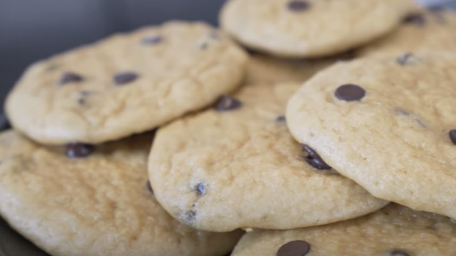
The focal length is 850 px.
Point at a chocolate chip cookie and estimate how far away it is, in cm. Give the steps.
Position in the image: (124, 84)
Opposite edges: (7, 114), (243, 51)
Apparent size = √((243 − 7)² + (114 − 51)²) = 244 px
True size ≈ 8.2 cm
Distance from the camera = focal length × true size / apparent size = 850 × 8.2 / 244 = 28.6 cm
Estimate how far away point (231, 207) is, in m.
0.235
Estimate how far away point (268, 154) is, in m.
0.248
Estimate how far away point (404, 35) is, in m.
0.319
